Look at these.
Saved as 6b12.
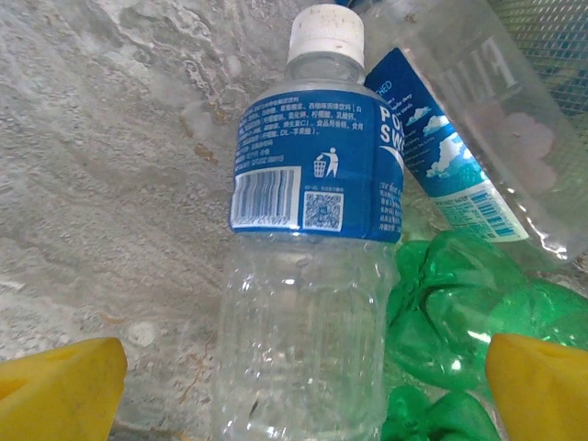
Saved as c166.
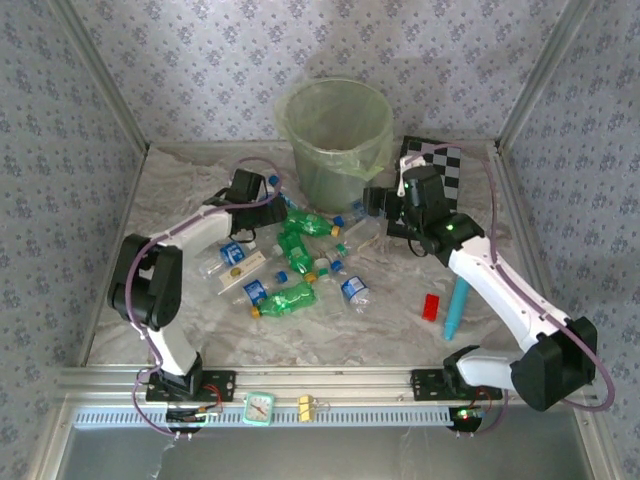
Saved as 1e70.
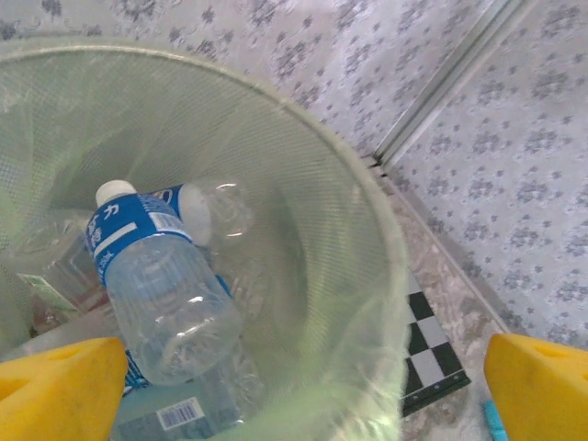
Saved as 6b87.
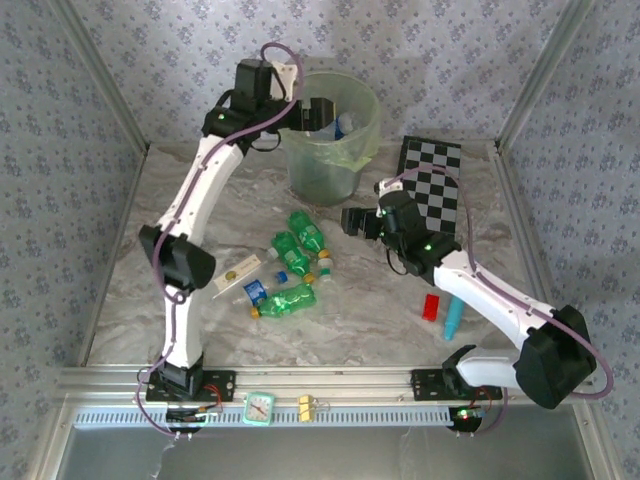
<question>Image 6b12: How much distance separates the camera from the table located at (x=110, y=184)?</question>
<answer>roughly 15.3 cm</answer>
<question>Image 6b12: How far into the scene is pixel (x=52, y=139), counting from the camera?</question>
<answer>roughly 14.9 cm</answer>
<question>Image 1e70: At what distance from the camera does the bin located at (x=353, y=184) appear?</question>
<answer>roughly 25.6 cm</answer>
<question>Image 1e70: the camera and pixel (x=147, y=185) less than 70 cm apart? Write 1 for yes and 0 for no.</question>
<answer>1</answer>
